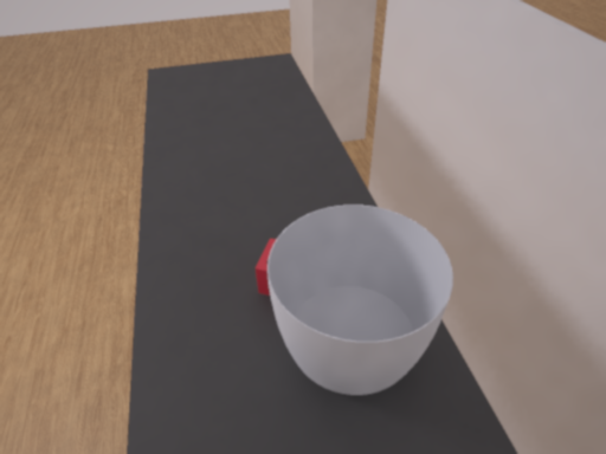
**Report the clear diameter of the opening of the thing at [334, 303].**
about 24 cm

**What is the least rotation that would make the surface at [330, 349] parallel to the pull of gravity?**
about 2°

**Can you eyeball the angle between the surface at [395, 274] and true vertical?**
about 11°

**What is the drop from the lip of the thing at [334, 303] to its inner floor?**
about 17 cm

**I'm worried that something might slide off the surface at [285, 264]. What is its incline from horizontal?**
about 85°

